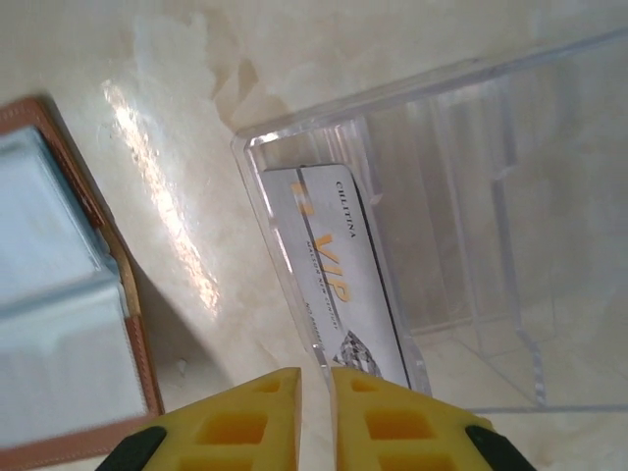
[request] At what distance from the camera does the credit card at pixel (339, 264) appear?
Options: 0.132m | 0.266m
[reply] 0.132m
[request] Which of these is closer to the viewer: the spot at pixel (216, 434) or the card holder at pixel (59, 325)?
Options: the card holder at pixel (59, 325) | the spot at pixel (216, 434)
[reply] the spot at pixel (216, 434)
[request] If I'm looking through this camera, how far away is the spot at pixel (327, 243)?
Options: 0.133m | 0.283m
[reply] 0.133m
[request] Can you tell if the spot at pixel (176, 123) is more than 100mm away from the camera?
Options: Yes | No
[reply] Yes
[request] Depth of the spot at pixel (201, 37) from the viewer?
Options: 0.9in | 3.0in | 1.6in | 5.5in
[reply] 5.5in
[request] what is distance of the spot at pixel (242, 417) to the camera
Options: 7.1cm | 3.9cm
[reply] 7.1cm
